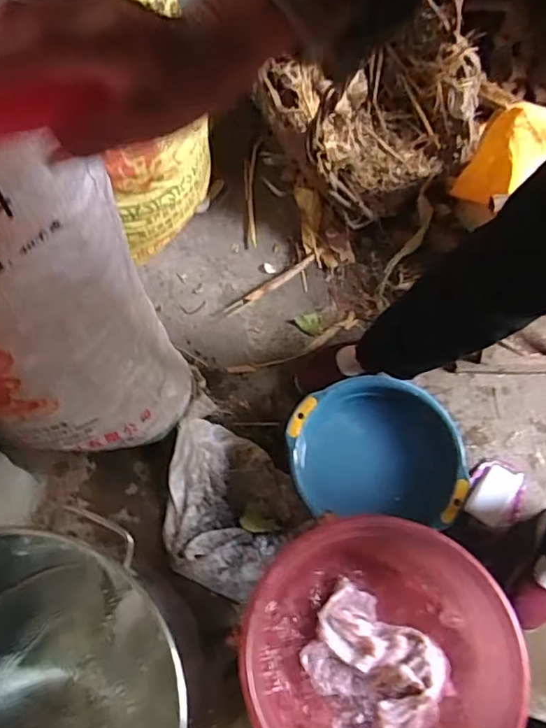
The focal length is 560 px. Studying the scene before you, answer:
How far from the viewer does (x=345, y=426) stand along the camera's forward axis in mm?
1111

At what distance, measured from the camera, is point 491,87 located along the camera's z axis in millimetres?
1447

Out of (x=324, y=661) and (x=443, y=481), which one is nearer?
(x=324, y=661)

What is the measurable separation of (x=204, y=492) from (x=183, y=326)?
36.2 centimetres

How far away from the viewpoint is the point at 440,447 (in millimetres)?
1143

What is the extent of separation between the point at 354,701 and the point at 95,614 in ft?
1.253

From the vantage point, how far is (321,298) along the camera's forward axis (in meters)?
1.245

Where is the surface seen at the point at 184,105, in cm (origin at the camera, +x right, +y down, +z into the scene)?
(-5.0, -14.1, 32.2)

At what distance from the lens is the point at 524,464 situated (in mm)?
1121

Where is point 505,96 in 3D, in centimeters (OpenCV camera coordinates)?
(55.4, -63.3, 145.0)

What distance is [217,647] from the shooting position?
948 millimetres

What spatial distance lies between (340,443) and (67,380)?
1.772ft

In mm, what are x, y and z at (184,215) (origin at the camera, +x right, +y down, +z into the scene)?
(-180, -297, 1152)

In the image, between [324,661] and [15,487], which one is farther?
[15,487]

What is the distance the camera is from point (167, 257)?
124.9cm

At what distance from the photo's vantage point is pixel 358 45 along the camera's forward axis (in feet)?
1.279

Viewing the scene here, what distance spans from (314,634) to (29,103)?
2.238 ft

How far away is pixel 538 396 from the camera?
117.6cm

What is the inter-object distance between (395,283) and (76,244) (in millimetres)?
783

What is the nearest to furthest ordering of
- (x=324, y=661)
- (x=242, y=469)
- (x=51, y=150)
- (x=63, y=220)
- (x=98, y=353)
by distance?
(x=51, y=150)
(x=63, y=220)
(x=324, y=661)
(x=98, y=353)
(x=242, y=469)

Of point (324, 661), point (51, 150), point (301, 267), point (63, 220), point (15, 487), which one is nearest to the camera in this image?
point (51, 150)

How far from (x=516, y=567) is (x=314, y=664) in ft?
1.627

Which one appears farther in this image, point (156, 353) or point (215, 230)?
point (215, 230)
